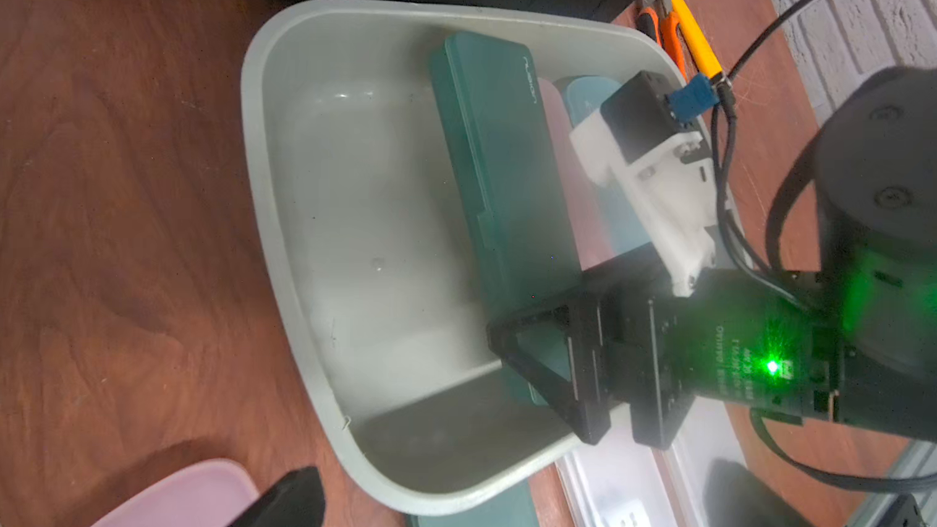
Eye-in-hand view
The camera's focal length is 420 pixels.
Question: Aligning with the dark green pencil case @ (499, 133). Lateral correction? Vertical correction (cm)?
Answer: left: 1.1 centimetres, up: 3.2 centimetres

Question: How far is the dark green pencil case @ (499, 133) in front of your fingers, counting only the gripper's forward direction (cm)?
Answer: 18.2 centimetres

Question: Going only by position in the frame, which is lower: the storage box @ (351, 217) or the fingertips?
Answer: the fingertips

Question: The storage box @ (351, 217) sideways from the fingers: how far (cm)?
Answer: left: 10.2 centimetres

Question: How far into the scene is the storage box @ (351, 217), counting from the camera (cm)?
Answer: 25.5 centimetres

